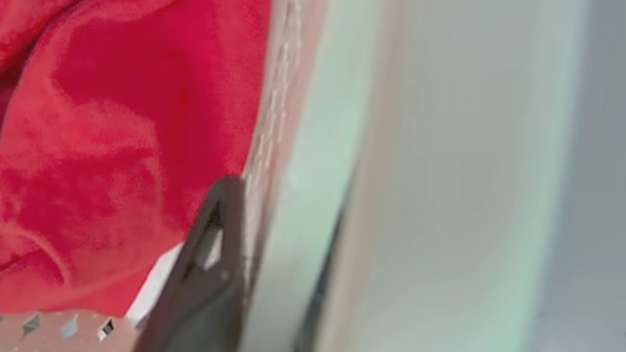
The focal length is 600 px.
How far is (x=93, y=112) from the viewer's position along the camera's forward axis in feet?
0.532

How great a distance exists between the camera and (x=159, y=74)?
0.172 meters

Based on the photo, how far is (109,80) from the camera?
164mm

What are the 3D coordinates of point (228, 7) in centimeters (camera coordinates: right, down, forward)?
(-2.5, -4.9, 17.1)

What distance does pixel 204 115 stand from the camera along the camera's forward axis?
0.180 meters

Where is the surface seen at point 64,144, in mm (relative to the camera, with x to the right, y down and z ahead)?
(-71, -9, 164)

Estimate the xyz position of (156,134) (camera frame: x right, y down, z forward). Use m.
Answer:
(-0.046, -0.012, 0.172)

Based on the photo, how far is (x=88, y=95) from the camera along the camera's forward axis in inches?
6.35

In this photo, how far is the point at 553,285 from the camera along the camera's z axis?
463 millimetres

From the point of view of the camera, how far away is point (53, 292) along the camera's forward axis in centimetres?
18.2

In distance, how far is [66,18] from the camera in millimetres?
158

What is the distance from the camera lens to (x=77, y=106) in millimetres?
160
